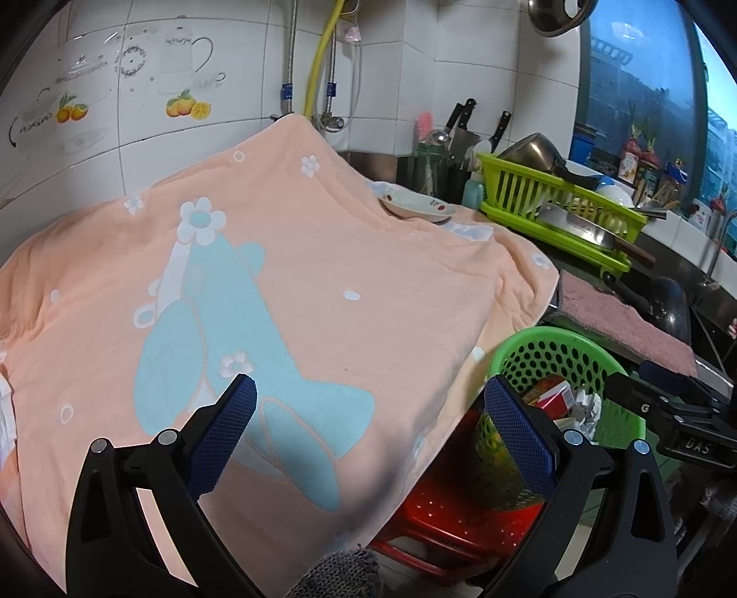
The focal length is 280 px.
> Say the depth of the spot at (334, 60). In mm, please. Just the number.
540
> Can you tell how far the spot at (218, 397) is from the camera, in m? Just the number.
0.220
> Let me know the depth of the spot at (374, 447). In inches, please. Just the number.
8.0
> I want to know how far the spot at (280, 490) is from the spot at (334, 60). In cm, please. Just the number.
83.7
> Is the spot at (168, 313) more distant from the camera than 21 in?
nope
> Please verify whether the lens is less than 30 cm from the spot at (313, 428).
yep
